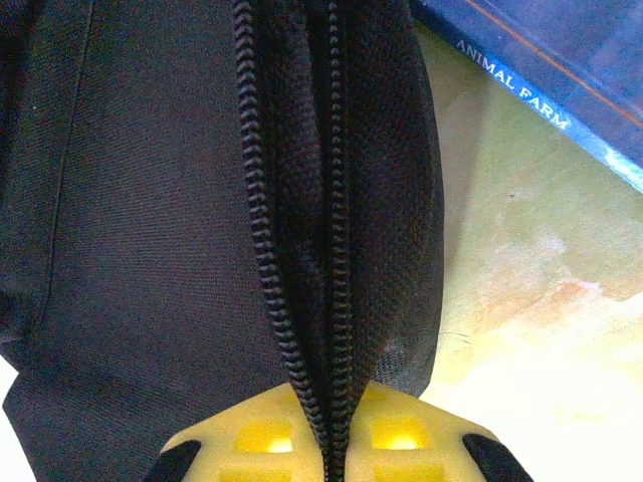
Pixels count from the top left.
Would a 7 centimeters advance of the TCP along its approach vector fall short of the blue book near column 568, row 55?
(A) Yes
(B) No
B
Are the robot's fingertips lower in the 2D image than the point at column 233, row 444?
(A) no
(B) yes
A
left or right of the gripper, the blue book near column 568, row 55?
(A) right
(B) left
A
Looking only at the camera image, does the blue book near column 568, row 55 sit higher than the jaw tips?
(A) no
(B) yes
B
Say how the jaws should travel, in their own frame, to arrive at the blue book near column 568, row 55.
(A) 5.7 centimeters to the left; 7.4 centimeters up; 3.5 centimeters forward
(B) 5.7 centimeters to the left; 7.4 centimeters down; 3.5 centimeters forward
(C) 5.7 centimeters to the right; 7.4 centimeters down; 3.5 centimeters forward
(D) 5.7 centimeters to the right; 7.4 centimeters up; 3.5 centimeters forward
D
